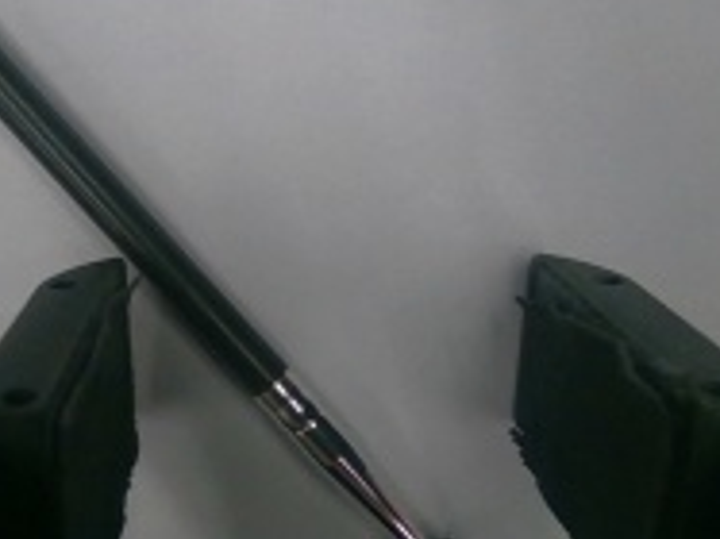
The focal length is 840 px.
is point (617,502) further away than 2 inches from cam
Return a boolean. True
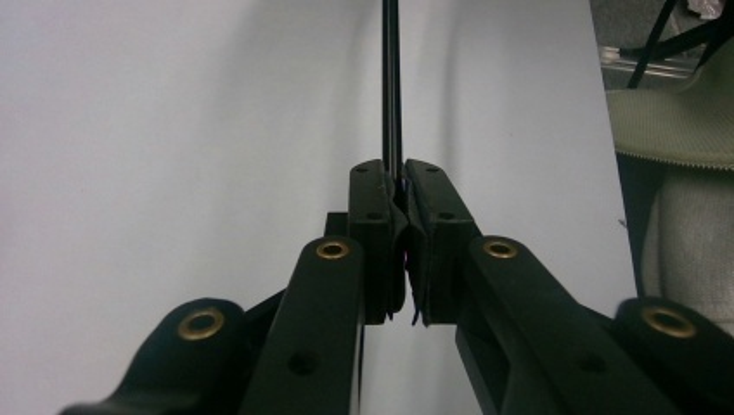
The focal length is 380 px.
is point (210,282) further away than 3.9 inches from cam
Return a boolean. True
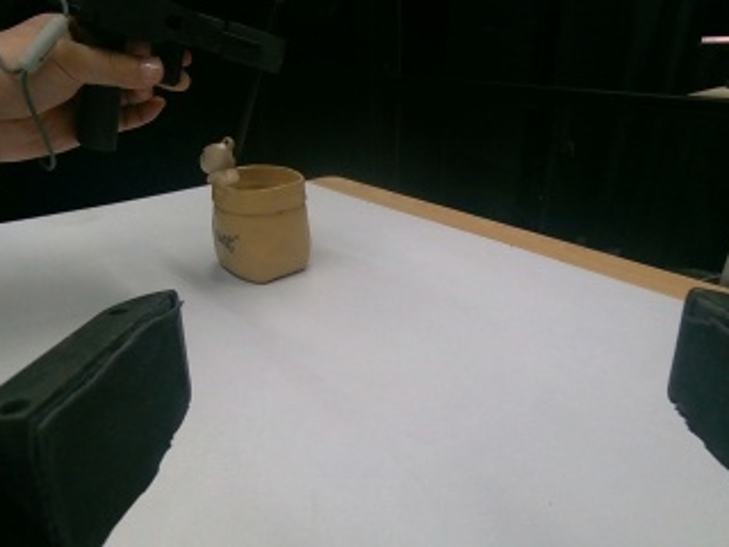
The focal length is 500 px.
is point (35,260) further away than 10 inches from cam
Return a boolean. True
